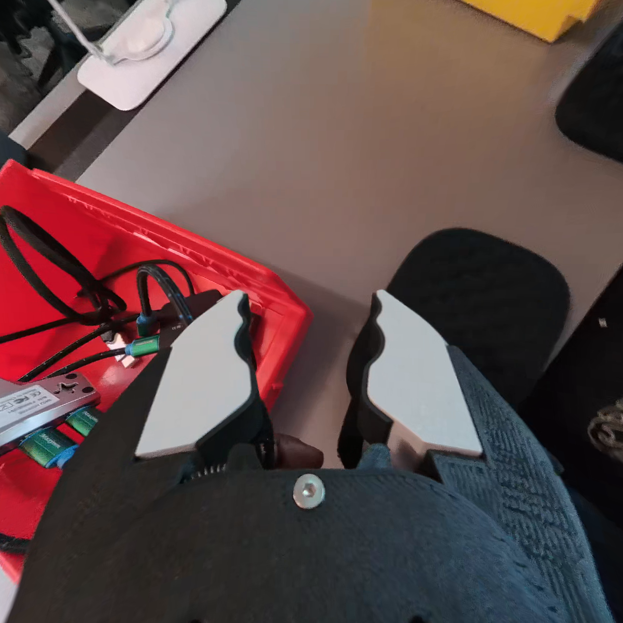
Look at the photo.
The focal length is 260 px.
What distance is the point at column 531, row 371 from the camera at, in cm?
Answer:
~19.0 cm
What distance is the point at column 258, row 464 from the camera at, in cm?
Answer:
~5.8 cm
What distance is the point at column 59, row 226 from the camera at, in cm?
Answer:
~27.0 cm
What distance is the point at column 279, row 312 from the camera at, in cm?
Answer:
~24.3 cm
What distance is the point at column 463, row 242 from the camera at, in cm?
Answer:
~22.1 cm
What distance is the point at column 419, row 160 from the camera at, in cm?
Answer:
~26.6 cm
